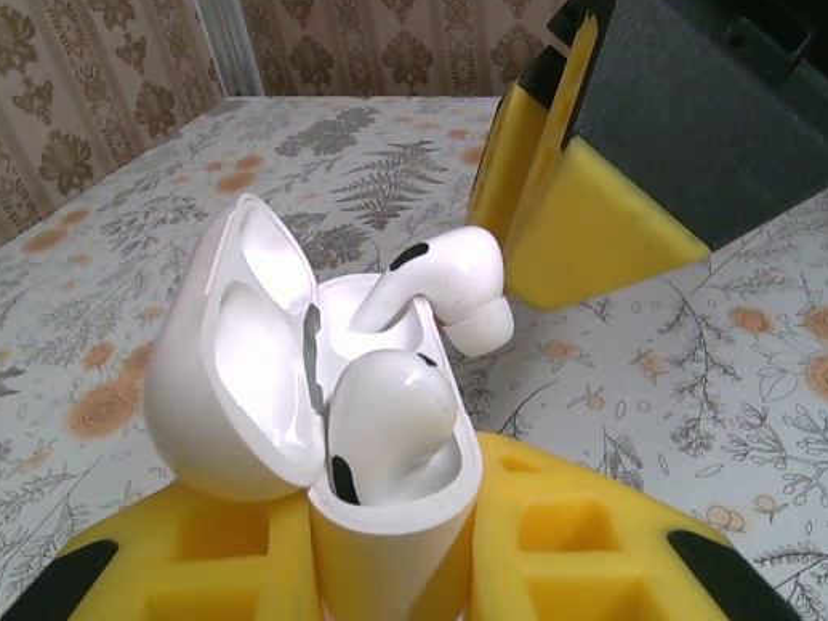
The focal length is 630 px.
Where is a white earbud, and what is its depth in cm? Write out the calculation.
Pixel: (394, 400)
Opposite edges: (327, 428), (454, 428)
Apparent size = 454 - 327 = 127 px
Actual size ~ 1.5 cm
Distance from the camera = focal length * actual size / apparent size = 630 * 1.5 / 127 = 7.4 cm
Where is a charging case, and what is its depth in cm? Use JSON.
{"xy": [234, 421], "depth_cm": 5.9}
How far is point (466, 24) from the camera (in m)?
0.707
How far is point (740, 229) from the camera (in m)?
0.120
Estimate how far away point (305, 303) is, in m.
0.101
